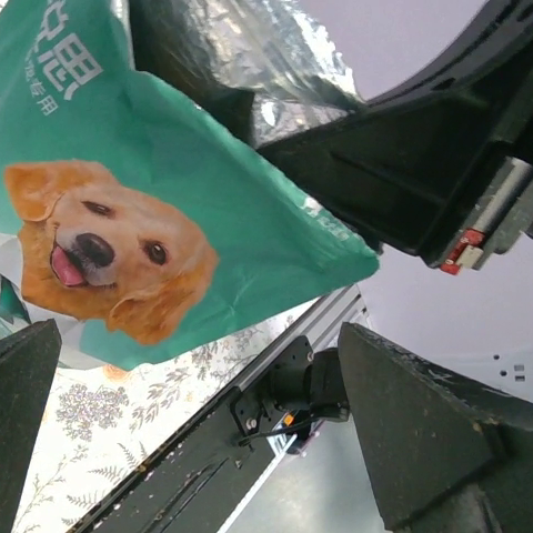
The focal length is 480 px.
- Q: lateral offset of the bag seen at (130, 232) from the end effector's fingertips.
- Left 0.030 meters.
- How much more must the gripper move forward for its fingers to be level with the bag?
- ~0.069 meters.
